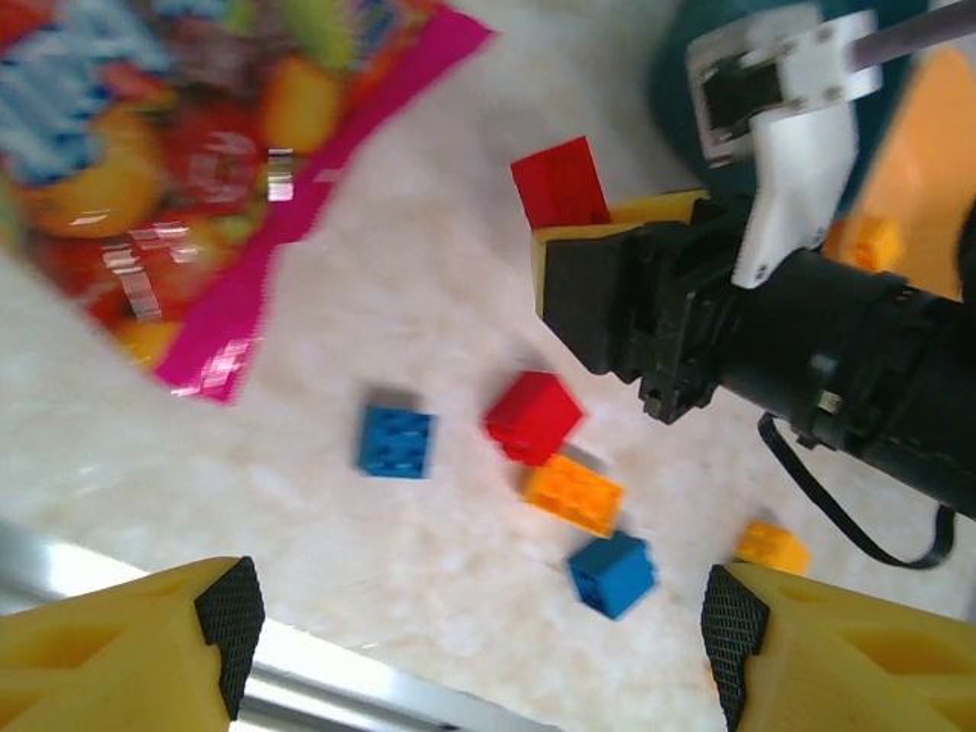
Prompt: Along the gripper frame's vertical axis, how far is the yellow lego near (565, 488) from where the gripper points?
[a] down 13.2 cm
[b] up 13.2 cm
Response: a

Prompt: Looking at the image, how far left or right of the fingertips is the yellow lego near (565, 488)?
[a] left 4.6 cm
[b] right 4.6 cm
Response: b

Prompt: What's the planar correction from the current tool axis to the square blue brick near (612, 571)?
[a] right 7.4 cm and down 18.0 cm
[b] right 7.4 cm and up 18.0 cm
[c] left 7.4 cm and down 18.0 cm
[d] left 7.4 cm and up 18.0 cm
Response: a

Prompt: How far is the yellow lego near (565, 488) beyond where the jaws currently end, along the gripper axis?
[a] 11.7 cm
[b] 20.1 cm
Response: b

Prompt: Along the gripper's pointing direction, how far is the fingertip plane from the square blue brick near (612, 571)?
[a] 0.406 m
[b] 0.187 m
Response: b

